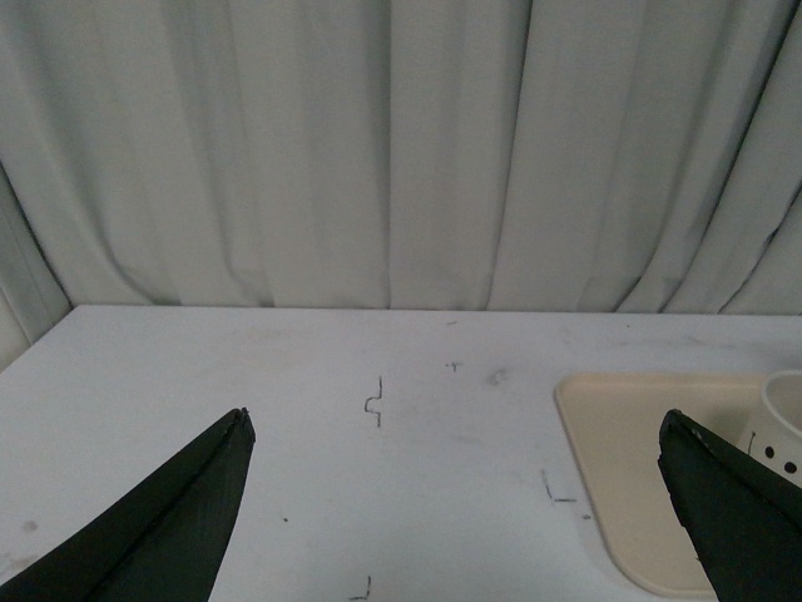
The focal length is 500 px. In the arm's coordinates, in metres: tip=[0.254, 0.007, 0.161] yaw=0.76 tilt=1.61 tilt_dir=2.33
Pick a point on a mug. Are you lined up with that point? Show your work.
Mug: pixel (770, 439)
Where the gripper would land if it went straight down: below the picture
Gap right in the picture ≈ 0.253 m
Gap up in the picture ≈ 0.185 m
Picture right, in the arm's axes = (cos(yaw), sin(yaw)) = (cos(0.76), sin(0.76)) = (0.725, 0.689)
Picture up, in the arm's axes = (-sin(yaw), cos(yaw)) = (-0.689, 0.725)
Move = gap right · picture right + gap up · picture up = 0.253 · (0.725, 0.689) + 0.185 · (-0.689, 0.725) = (0.056, 0.308) m
Goal = tip + move = (0.254, 0.007) + (0.056, 0.308) = (0.310, 0.315) m
Distance to move = √(0.056² + 0.308²) = 0.313 m
Lined up (within 0.02 m)? 0.313 ≥ 0.02, so no
